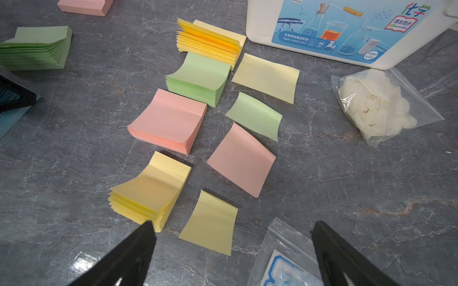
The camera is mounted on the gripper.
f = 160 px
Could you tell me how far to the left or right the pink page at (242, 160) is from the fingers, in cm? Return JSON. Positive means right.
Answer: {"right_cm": 1.2}
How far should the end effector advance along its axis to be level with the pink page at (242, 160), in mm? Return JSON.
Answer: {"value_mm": 123}
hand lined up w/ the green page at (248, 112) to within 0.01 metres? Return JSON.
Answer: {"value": false}
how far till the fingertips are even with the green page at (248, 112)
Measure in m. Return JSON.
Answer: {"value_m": 0.179}
